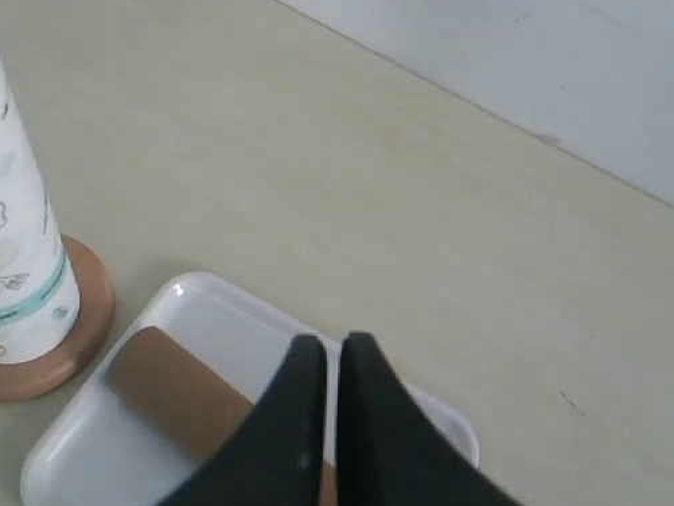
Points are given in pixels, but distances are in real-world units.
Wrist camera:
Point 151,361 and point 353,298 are seventeen centimetres apart.
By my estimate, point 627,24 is fifty-three centimetres from the camera.
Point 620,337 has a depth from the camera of fifty-five centimetres.
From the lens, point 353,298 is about fifty-five centimetres away.
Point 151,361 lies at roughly forty-five centimetres from the camera.
